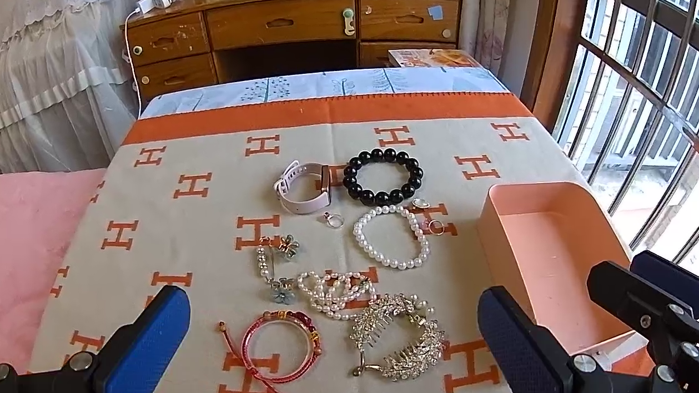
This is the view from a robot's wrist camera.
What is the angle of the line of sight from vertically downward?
45°.
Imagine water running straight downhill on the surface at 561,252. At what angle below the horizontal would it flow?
1°.
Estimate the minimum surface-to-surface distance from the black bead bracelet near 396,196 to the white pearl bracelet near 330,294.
85 millimeters.
